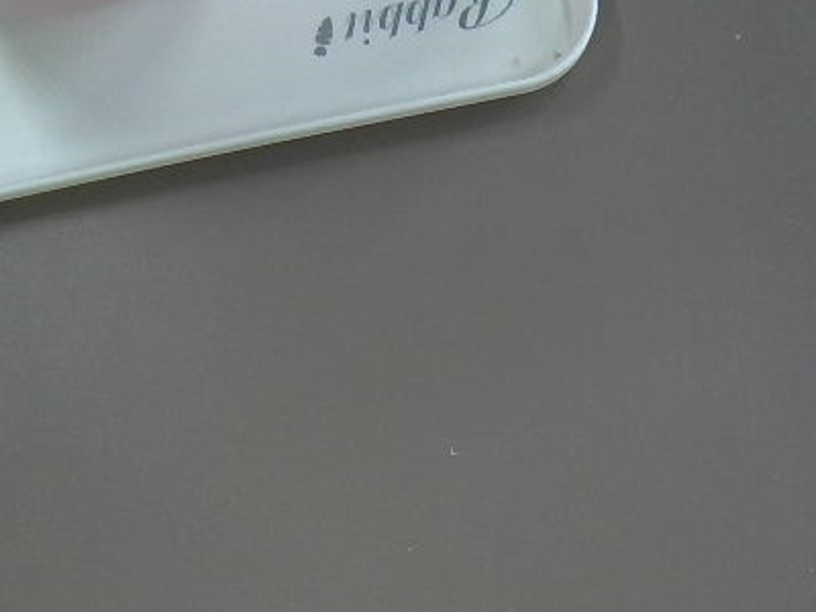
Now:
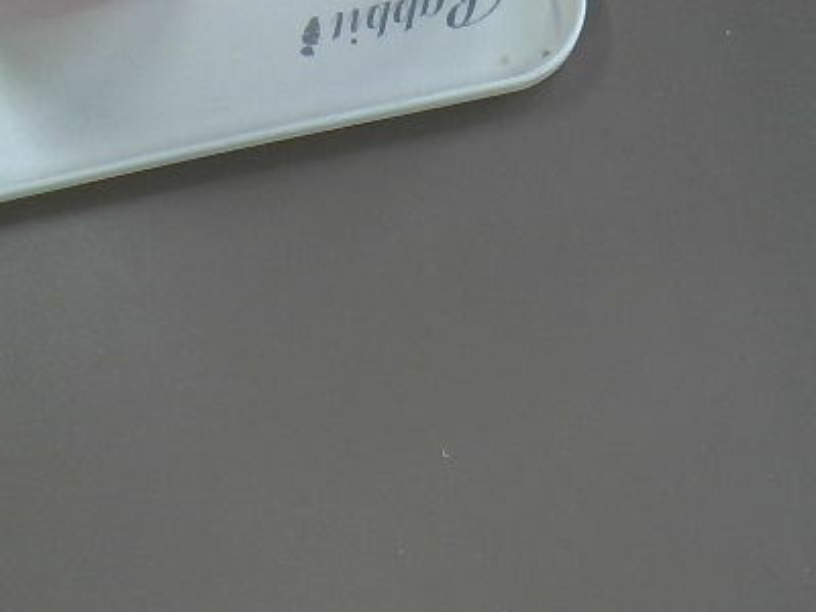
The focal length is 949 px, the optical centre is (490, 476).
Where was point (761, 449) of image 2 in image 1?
[768, 450]
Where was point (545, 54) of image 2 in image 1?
[557, 55]
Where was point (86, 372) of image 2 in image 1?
[97, 367]
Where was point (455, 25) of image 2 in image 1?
[467, 26]
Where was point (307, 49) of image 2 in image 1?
[319, 50]
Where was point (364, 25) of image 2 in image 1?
[376, 26]
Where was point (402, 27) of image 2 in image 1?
[415, 28]
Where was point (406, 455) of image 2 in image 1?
[415, 453]
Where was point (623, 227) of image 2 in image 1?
[632, 228]
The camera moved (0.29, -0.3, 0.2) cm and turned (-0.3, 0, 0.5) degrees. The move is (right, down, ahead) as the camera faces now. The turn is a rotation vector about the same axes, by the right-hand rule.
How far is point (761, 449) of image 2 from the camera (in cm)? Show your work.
Same point in image 1: (768, 450)
Lens distortion: small
Corrected for the turn = (768, 450) rotated by (0.3, 0, -0.5) degrees = (768, 443)
Shift in x = 768 - 761 = 7 px, too small to triangulate
Depth by eye: about 36.4 cm
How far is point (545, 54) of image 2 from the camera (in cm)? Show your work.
Same point in image 1: (557, 55)
Lens distortion: small
Corrected for the turn = (557, 55) rotated by (0.3, 0, -0.5) degrees = (553, 48)
Shift in x = 553 - 545 = 8 px, too small to triangulate
Depth by eye: about 37.9 cm
